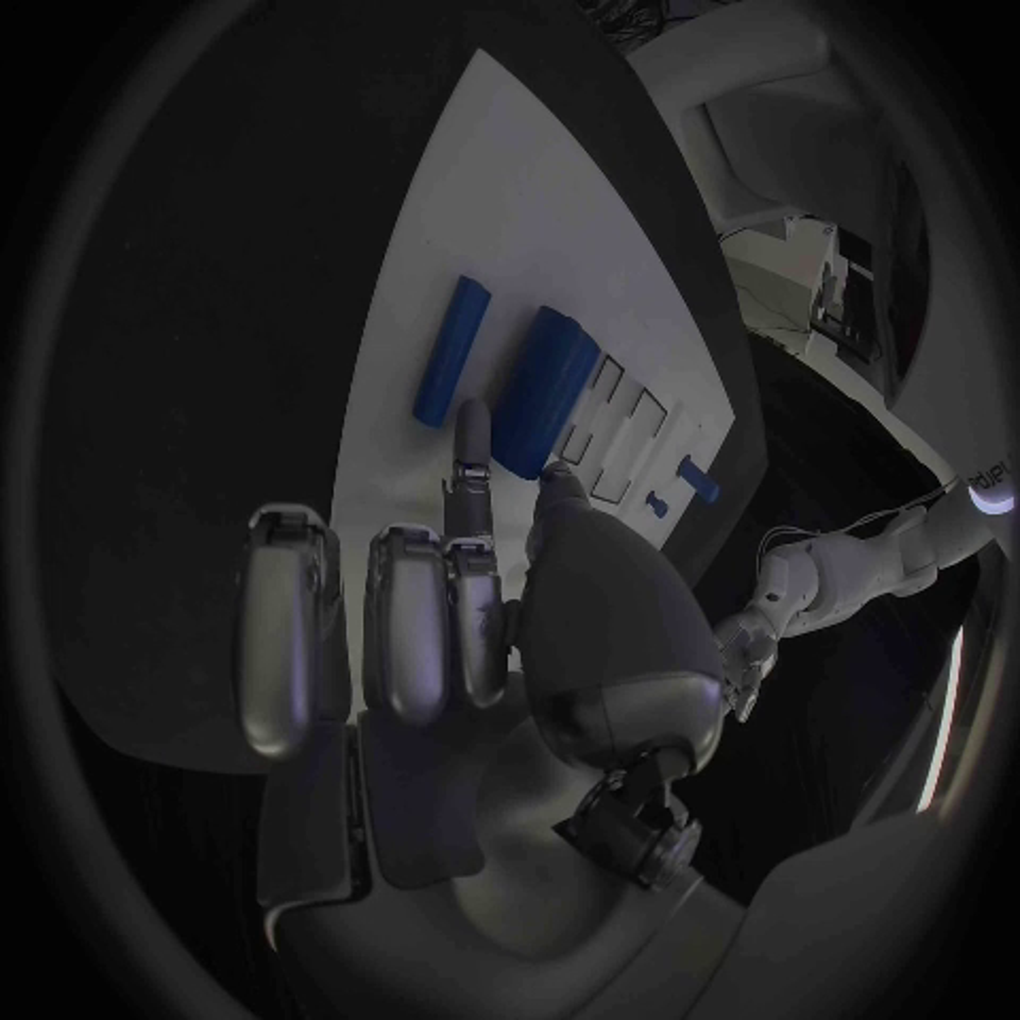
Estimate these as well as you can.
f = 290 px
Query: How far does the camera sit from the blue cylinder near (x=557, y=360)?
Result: around 4.5 inches
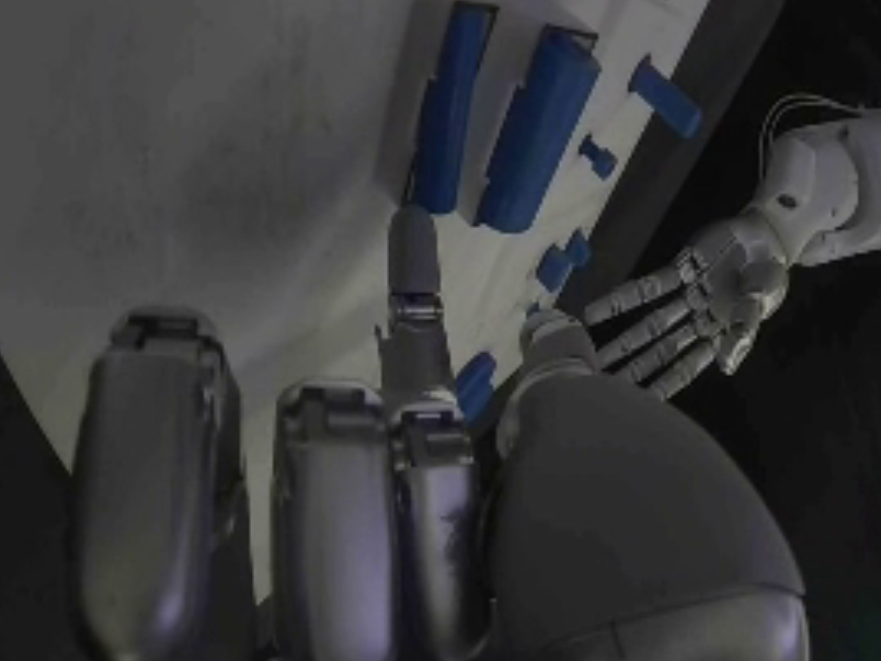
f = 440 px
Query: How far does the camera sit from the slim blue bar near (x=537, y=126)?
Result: around 5.9 inches
